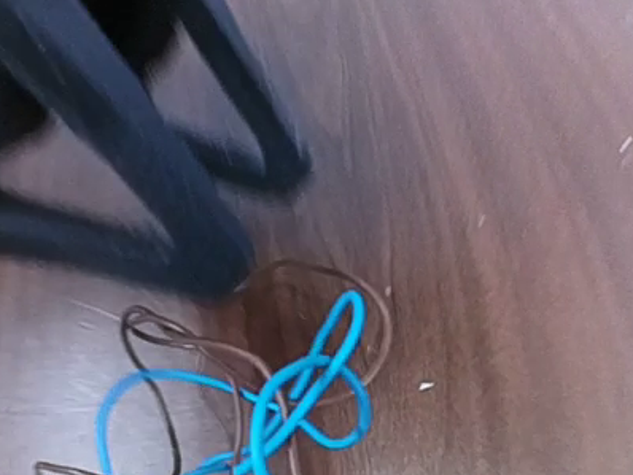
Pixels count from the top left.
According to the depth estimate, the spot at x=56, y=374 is 0.192 m from the camera.
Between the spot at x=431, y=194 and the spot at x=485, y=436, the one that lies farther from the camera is the spot at x=431, y=194.
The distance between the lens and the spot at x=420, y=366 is 0.188 m.
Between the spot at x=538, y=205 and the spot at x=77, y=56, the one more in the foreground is the spot at x=77, y=56.
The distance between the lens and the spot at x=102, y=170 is 0.235 m.
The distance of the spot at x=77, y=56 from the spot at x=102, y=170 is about 0.167 m.
